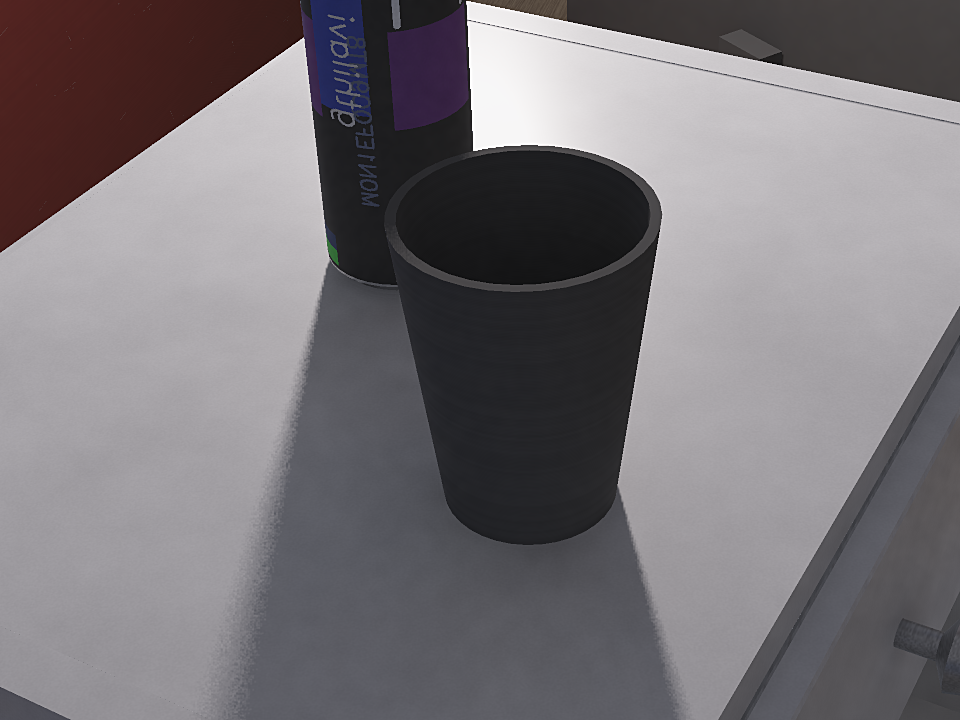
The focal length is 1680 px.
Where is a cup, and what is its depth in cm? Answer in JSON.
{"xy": [530, 348], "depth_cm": 42.2}
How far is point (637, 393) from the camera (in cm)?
52.7
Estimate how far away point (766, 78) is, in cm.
69.2
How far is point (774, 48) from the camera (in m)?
1.46
